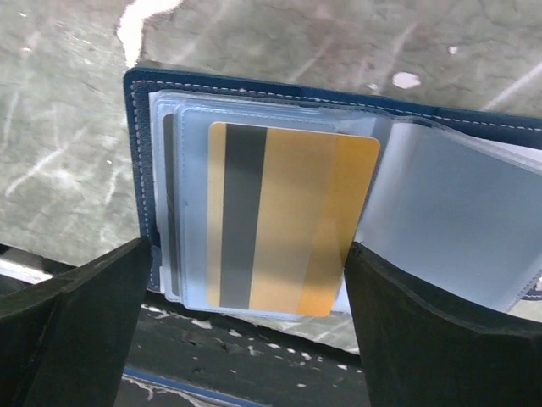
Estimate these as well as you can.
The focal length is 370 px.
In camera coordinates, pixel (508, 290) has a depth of 13 centimetres.
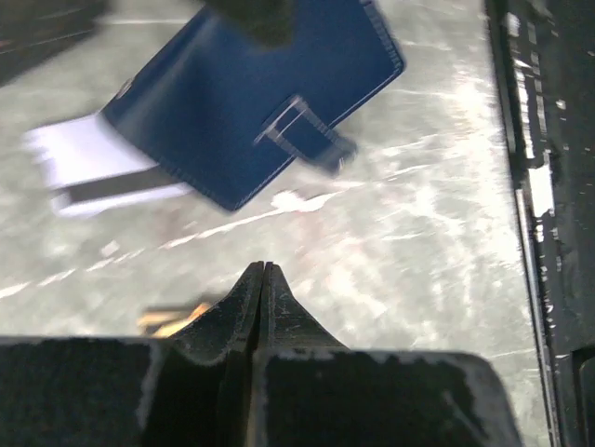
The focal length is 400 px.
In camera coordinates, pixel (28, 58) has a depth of 22 centimetres.
